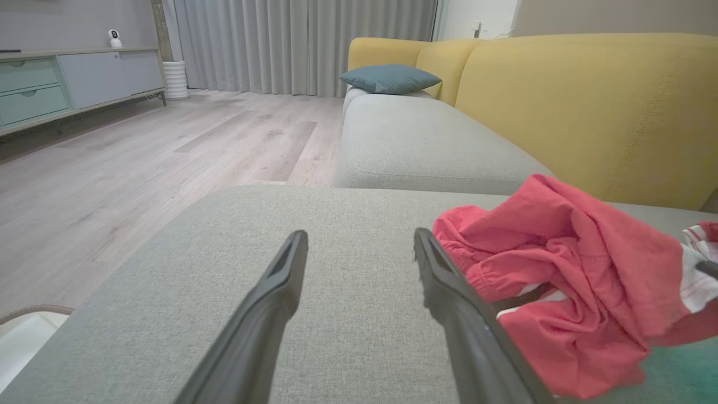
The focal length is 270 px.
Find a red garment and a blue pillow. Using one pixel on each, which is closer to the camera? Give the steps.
Red garment: at (554, 237), depth ≈ 19.8 cm
Blue pillow: at (387, 79), depth ≈ 157.5 cm
Depths: 19.8 < 157.5
Answer: red garment
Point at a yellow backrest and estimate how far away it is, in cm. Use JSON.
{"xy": [599, 100], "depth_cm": 61.6}
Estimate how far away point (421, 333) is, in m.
0.225
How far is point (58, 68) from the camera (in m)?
1.501
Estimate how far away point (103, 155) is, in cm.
145.3
